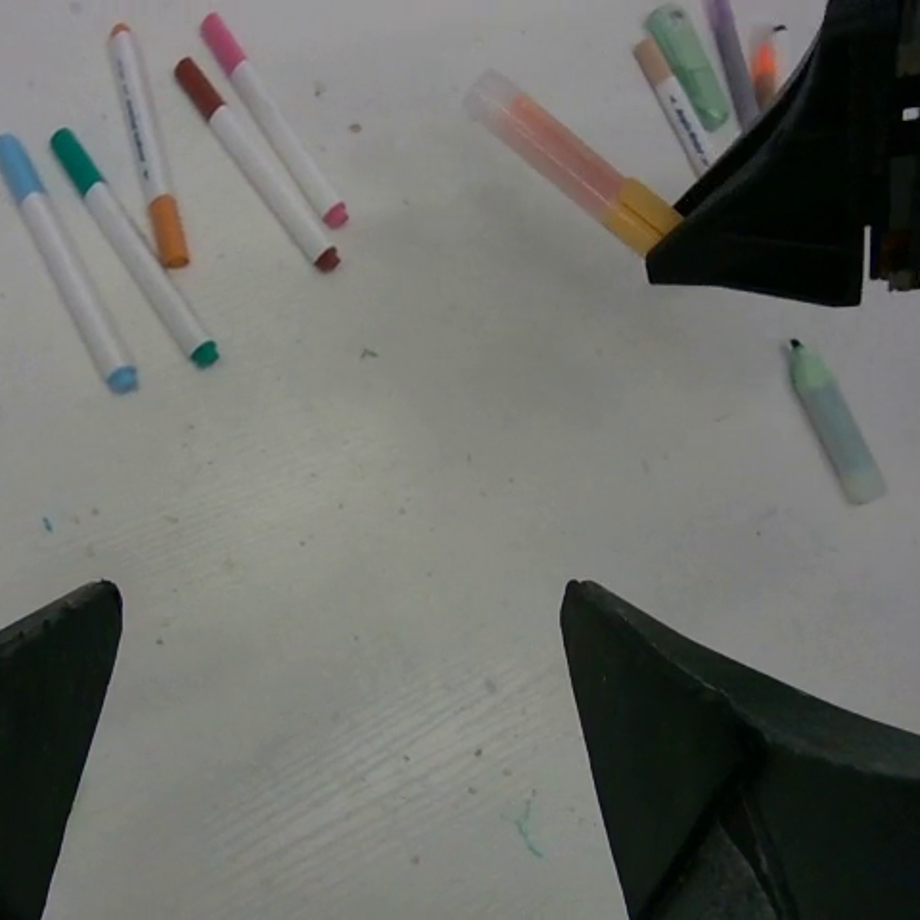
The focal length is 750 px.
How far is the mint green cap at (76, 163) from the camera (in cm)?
34.0
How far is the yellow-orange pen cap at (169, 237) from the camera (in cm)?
33.9
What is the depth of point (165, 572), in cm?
30.4
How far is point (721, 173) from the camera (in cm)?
28.1
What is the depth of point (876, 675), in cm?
40.7
